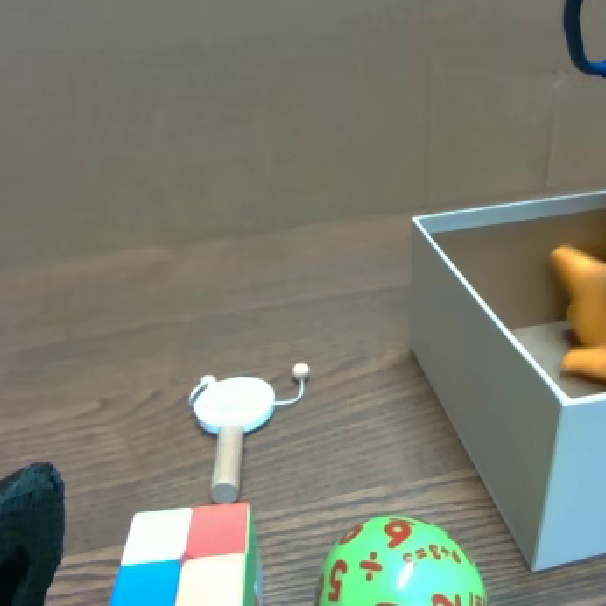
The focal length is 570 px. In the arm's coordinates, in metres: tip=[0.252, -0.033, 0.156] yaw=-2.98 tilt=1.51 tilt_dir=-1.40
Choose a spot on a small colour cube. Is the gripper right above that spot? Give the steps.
Small colour cube: at (193, 556)
Spot straight below the gripper: below the picture
Error right in the picture ≈ -0.066 m
Error up in the picture ≈ 0.076 m
Picture right, in the arm's axes = (cos(yaw), sin(yaw)) = (cos(-2.98), sin(-2.98)) = (-0.987, -0.161)
Picture up, in the arm's axes = (-sin(yaw), cos(yaw)) = (0.161, -0.987)
Move = error right × picture right + error up × picture up = -0.066 × (-0.987, -0.161) + 0.076 × (0.161, -0.987) = (0.077, -0.064) m
Target = tip + move = (0.252, -0.033) + (0.077, -0.064) = (0.329, -0.097) m
Distance to move = √(0.077² + (-0.064)²) = 0.100 m
Lined up (within 0.02 m)? 0.100 ≥ 0.02, so no
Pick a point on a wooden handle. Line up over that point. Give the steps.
Wooden handle: at (228, 456)
Spot straight below the gripper: below the picture
Error right in the picture ≈ -0.073 m
Error up in the picture ≈ 0.161 m
Picture right, in the arm's axes = (cos(yaw), sin(yaw)) = (cos(-2.98), sin(-2.98)) = (-0.987, -0.161)
Picture up, in the arm's axes = (-sin(yaw), cos(yaw)) = (0.161, -0.987)
Move = error right × picture right + error up × picture up = -0.073 × (-0.987, -0.161) + 0.161 × (0.161, -0.987) = (0.098, -0.147) m
Target = tip + move = (0.252, -0.033) + (0.098, -0.147) = (0.350, -0.180) m
Distance to move = √(0.098² + (-0.147)²) = 0.177 m
Already lined up (within 0.02 m)? 0.177 ≥ 0.02, so no
